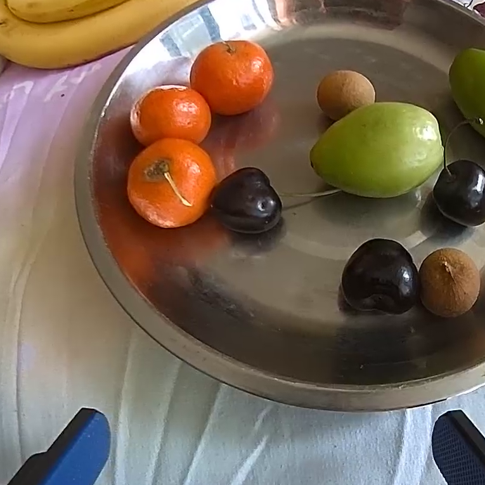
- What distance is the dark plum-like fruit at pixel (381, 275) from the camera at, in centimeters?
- The camera is separated from the dark plum-like fruit at pixel (381, 275) by 13.9 cm.
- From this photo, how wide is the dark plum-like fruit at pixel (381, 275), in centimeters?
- The breadth of the dark plum-like fruit at pixel (381, 275) is about 2.9 cm.
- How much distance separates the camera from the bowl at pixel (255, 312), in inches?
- In camera coordinates, the bowl at pixel (255, 312) has a depth of 6.1 in.
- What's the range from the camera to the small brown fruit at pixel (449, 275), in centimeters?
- In this image, the depth of the small brown fruit at pixel (449, 275) is roughly 13.4 cm.
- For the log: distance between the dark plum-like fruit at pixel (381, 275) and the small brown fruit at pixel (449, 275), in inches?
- A string stretched from the dark plum-like fruit at pixel (381, 275) to the small brown fruit at pixel (449, 275) would measure 1.0 in.
